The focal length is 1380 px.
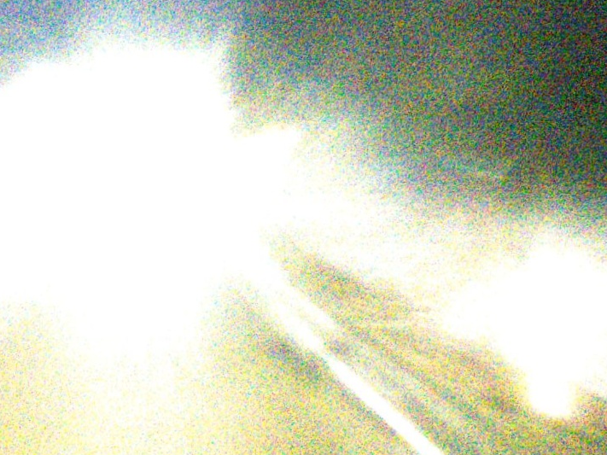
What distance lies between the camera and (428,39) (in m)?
30.3

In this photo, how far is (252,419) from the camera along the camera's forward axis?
28.6ft

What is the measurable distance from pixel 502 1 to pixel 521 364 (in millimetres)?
16640

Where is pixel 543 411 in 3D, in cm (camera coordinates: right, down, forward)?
(153, 112, 917)

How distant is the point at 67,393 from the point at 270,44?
5363 cm

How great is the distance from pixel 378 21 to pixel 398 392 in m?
31.4

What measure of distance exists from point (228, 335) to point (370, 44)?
2826 cm

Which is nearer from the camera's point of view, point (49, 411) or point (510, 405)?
point (49, 411)

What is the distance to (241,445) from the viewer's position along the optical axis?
785 cm

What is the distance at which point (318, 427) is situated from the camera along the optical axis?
8.46 metres

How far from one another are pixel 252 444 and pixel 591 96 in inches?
575

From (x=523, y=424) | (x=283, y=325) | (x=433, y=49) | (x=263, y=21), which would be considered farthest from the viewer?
(x=263, y=21)

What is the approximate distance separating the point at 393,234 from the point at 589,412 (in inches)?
567

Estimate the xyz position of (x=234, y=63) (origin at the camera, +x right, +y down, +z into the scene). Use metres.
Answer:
(-3.12, -7.03, 62.00)

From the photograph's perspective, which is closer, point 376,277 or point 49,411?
point 49,411

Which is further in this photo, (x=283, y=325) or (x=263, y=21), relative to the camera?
(x=263, y=21)

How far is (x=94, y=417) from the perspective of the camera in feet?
27.6

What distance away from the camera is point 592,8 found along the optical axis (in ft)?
67.1

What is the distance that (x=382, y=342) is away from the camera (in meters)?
11.8

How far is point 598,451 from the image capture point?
765 centimetres

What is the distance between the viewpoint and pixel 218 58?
2434 inches

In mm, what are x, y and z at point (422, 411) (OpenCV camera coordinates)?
(740, 1105, 8884)

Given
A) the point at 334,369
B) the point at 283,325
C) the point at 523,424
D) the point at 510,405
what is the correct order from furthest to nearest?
1. the point at 283,325
2. the point at 334,369
3. the point at 510,405
4. the point at 523,424
